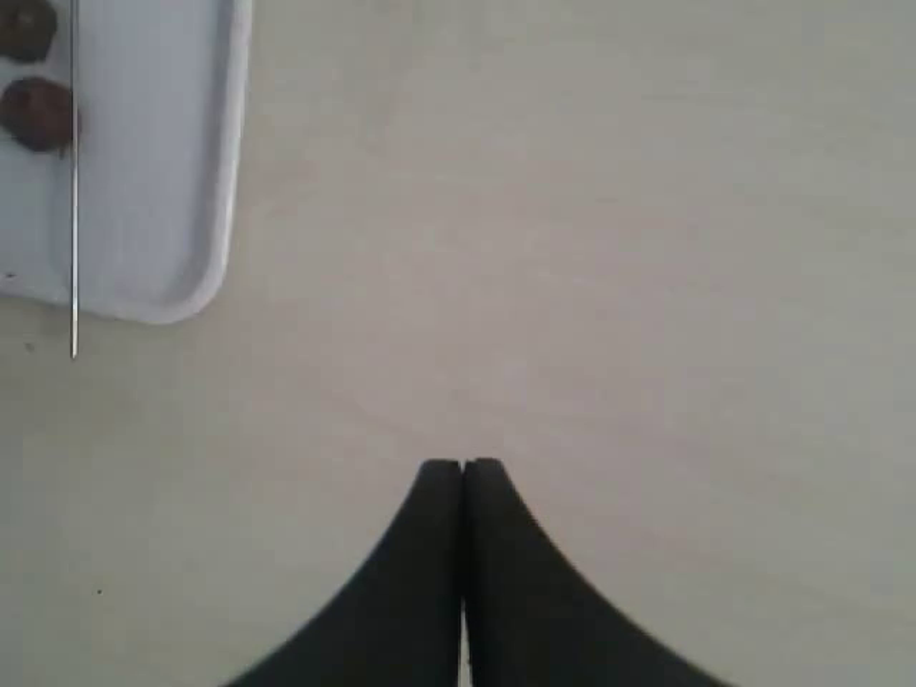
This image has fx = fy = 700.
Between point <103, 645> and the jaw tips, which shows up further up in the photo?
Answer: In the photo, the jaw tips appear further up.
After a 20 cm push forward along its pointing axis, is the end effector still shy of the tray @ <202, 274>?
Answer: no
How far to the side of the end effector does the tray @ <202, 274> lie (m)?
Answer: Should be 0.097 m left.
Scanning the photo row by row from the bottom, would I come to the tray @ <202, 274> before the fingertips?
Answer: No.
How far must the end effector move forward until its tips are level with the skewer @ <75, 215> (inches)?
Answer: 7.2 in forward.
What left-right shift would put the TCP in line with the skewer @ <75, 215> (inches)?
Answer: Probably 6.0 in left.
